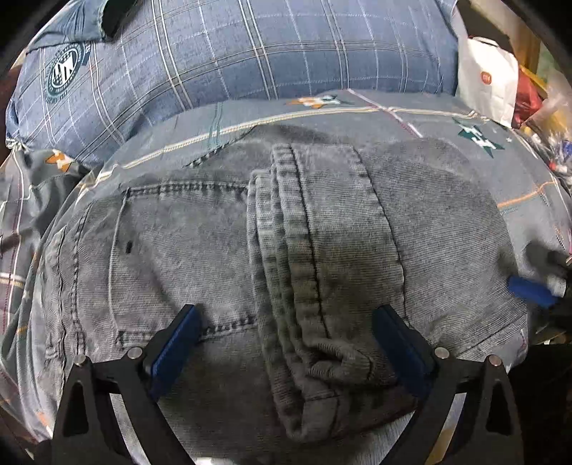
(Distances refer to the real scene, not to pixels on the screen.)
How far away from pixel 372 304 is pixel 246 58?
1.276 ft

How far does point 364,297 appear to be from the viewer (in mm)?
93

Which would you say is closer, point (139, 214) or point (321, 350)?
point (321, 350)

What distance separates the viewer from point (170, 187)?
0.414ft

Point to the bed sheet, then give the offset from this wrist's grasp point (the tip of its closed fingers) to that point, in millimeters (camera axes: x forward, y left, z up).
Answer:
[411,118], offset (102, -176, 208)

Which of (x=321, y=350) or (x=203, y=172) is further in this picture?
(x=203, y=172)

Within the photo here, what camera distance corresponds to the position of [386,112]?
9.58 inches

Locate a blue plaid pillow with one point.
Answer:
(232,54)

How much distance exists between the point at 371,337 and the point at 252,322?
0.055 meters

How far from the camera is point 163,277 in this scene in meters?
0.104

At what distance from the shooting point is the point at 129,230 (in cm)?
11.0

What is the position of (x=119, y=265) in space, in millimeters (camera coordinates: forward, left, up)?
(99, 92, -12)

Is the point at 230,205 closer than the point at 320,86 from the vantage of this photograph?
Yes

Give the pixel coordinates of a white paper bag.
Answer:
[490,79]

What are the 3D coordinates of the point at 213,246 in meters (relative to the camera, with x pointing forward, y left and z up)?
(0.115, 0.038, -0.001)

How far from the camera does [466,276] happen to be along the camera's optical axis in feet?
0.287

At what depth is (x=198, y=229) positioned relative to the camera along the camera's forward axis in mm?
118

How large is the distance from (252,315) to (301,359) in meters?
0.030

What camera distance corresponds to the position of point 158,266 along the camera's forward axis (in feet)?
0.347

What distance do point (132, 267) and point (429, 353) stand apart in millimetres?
144
